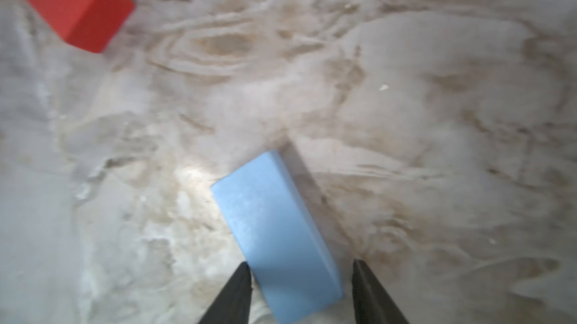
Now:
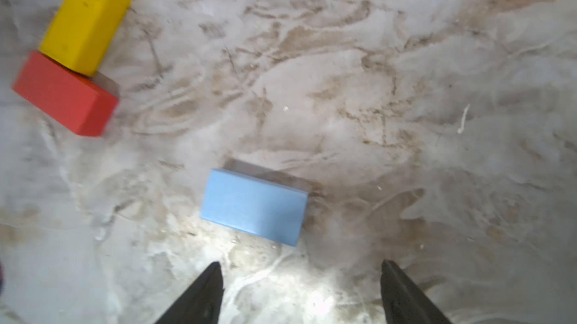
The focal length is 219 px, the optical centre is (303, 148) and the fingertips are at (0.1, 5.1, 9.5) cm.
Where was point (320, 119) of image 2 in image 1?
[433, 118]
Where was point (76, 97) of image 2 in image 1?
out of view
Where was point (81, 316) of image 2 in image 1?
[44, 287]
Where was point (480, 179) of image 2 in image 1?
out of view
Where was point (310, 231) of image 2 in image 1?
[376, 271]
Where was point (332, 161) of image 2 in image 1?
[433, 184]
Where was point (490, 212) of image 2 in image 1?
out of view
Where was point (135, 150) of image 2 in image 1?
[148, 88]
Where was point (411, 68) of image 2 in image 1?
out of view
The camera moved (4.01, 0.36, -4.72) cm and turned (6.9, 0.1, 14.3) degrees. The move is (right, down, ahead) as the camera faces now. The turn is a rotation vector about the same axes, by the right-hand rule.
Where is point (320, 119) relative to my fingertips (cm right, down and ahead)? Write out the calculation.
In image 1: (433, 118)
Lens distortion: small
Corrected for the turn = (433, 118) rotated by (-6.9, -0.1, -14.3) degrees = (422, 114)
Parallax in x = 422 - 320 = 102 px
Pixels from centre = 422 - 303 = 119 px
Depth = (focal length × move right - pixels from centre × move ahead) / parallax = (219 × 4.01 - 119 × (-4.72)) / 102 = (878.19 - (-561.68)) / 102 = 1439.87 / 102 = 14.1 cm
Right of the camera = (x - centre x) × depth / focal length = (320 - 303) × 14.1 / 219 = 1.1 cm
Down from the camera = (y - centre y) × depth / focal length = (119 - 148) × 14.1 / 219 = -1.9 cm
Offset = (right, down, depth) - fingertips = (1.1, -1.9, 14.1) - (0.1, 5.1, 9.5) = (1.0, -7.0, 4.6) cm
Between the fingers? no
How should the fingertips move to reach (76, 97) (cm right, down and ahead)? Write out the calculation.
In image 1: out of view, so can't triangulate
Depth by eye ≈ 14.1 cm
Right of the camera ≈ -14.6 cm
Down from the camera ≈ -3.1 cm
Offset = (right, down, depth) - fingertips = (-14.6, -3.1, 14.1) - (0.1, 5.1, 9.5) = (-14.7, -8.2, 4.6) cm
Between the fingers? no
